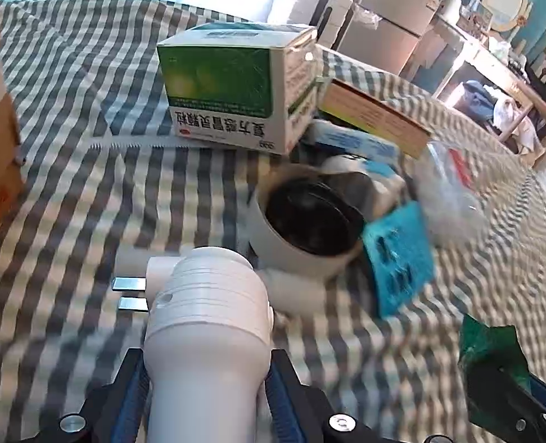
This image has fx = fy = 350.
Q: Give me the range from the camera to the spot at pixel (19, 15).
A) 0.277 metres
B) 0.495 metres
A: A
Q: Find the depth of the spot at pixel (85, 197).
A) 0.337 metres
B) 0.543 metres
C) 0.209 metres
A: C
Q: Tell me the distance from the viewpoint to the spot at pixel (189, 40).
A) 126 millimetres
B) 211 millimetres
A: B
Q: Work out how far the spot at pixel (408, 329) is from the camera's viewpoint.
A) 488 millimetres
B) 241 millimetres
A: B
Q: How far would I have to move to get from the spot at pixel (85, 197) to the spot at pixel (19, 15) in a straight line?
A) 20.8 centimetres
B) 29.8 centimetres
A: B
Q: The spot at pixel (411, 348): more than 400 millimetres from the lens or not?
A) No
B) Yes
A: A
